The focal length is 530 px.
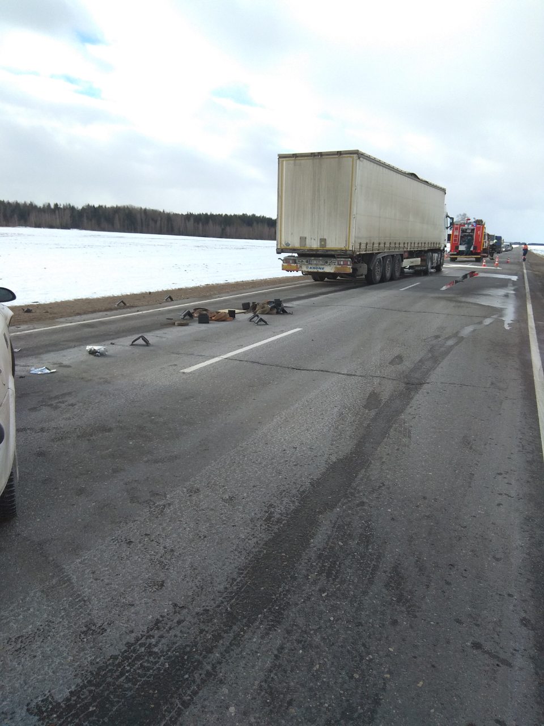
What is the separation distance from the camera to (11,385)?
11.5ft

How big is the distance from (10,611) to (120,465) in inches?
64.7

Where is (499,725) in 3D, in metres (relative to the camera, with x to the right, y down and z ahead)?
(0.89, 1.41, 2.06)

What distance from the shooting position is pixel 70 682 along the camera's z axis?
7.14 feet

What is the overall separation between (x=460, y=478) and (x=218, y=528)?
1995mm

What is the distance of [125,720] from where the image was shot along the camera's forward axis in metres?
2.02

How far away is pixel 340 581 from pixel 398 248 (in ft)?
68.2

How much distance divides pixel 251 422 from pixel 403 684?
3155mm

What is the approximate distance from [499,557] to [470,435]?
6.70 ft

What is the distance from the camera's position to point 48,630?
8.00 ft

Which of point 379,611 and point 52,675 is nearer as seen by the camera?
point 52,675

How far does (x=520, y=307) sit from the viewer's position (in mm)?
15180

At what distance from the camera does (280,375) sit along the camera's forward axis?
22.8 ft

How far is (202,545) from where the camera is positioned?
10.3 ft

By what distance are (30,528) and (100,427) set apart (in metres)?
1.74

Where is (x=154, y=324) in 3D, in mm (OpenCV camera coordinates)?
(-2349, -768, 10602)

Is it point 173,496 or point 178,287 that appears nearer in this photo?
point 173,496

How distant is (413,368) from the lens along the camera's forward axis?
7.51 m

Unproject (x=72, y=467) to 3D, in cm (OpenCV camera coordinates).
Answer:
(-153, 81, 407)

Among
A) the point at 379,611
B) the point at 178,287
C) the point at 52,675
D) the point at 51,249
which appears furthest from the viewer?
the point at 51,249

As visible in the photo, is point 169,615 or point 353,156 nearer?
point 169,615

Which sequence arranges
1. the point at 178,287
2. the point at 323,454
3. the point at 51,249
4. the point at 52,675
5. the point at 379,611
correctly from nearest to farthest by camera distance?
1. the point at 52,675
2. the point at 379,611
3. the point at 323,454
4. the point at 178,287
5. the point at 51,249

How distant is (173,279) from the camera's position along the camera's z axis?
75.3ft
